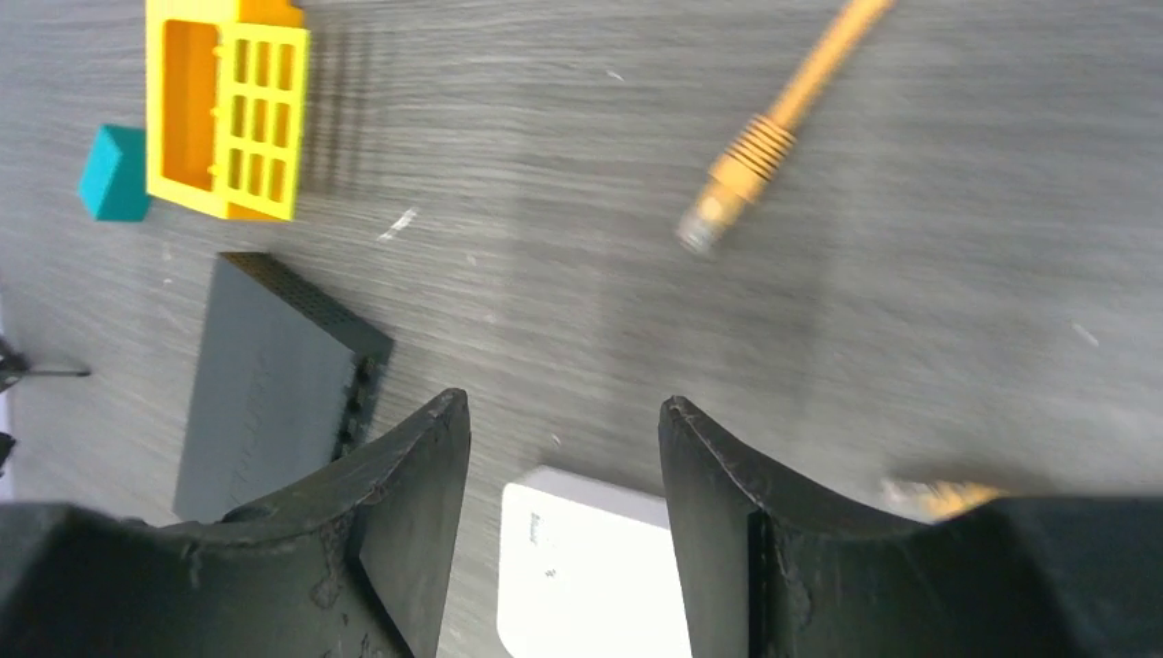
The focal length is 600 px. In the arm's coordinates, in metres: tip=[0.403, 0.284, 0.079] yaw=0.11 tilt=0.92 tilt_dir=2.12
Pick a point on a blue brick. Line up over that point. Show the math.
Blue brick: at (114, 198)
Where the gripper would land: (655, 376)
Offset right in the picture ≈ -0.310 m
Offset up in the picture ≈ 0.084 m
Picture right, in the arm's axes = (cos(yaw), sin(yaw)) = (cos(0.11), sin(0.11)) = (0.994, 0.110)
Picture up, in the arm's axes = (-sin(yaw), cos(yaw)) = (-0.110, 0.994)
Move = offset right × picture right + offset up × picture up = -0.310 × (0.994, 0.110) + 0.084 × (-0.110, 0.994) = (-0.317, 0.049) m
Goal = tip + move = (0.403, 0.284) + (-0.317, 0.049) = (0.086, 0.333) m
Length of the move = √((-0.317)² + 0.049²) = 0.321 m
Lined up before moving (within 0.02 m)? 0.321 ≥ 0.02, so no
